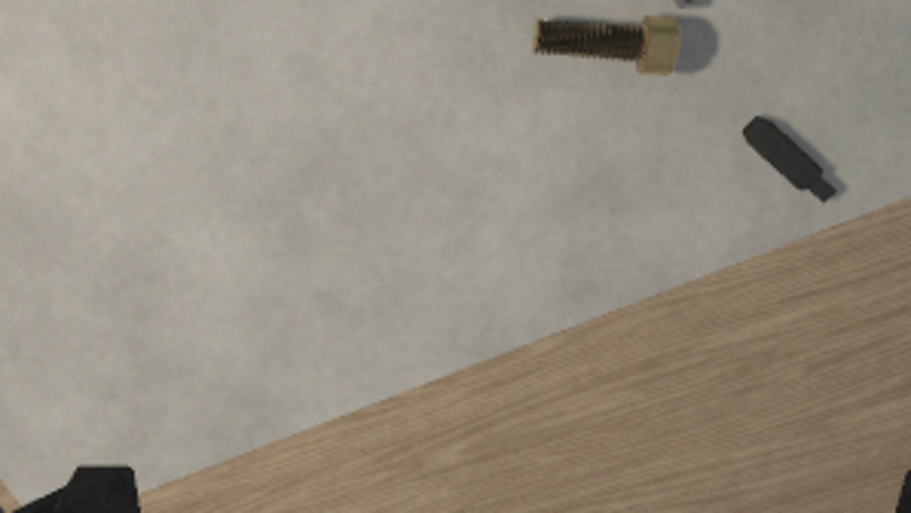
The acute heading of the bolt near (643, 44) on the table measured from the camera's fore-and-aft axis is 87 degrees.
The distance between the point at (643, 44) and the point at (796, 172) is 96 mm.
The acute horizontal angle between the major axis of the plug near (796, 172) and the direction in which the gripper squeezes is 39 degrees.
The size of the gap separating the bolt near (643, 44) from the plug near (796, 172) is 48 mm.
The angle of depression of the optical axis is 67 degrees.
